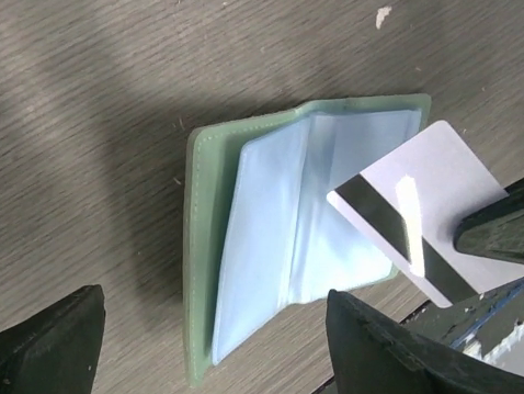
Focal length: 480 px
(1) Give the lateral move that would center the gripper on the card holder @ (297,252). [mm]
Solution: Close to 40mm to the right.
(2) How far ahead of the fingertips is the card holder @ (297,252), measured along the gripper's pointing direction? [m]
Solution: That'd be 0.058m.
